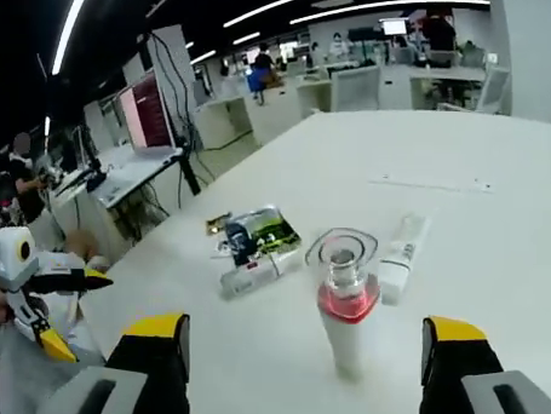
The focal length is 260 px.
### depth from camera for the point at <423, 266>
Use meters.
0.30

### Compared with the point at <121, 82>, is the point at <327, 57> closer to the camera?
No

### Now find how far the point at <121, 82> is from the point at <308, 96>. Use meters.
4.08

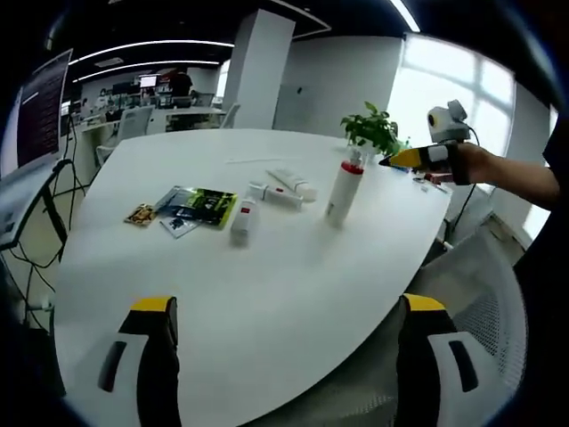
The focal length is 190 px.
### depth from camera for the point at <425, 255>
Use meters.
0.36

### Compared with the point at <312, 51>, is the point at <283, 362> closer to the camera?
Yes

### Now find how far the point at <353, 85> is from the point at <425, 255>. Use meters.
3.00

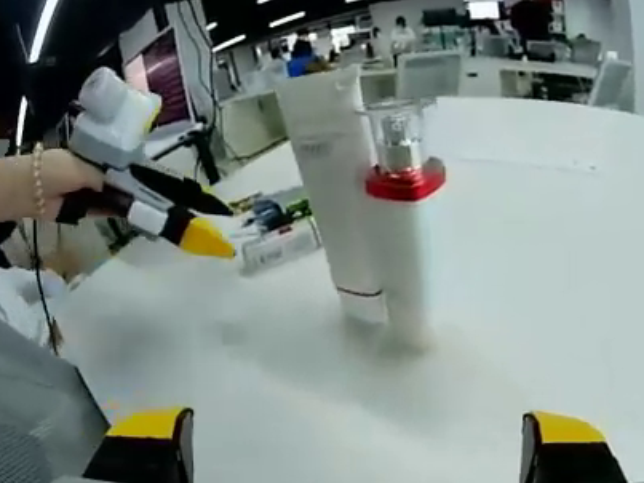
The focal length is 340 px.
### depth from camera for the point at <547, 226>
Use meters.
0.31

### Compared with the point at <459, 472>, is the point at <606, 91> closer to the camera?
No

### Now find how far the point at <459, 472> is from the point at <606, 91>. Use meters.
2.01

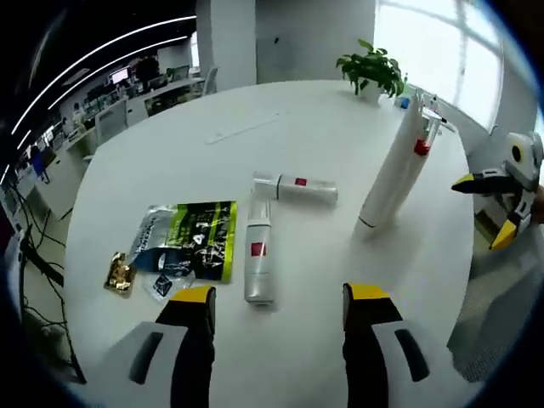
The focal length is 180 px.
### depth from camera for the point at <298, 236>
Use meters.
0.22

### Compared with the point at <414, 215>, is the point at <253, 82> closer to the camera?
No

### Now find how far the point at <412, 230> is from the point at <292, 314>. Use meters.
0.21

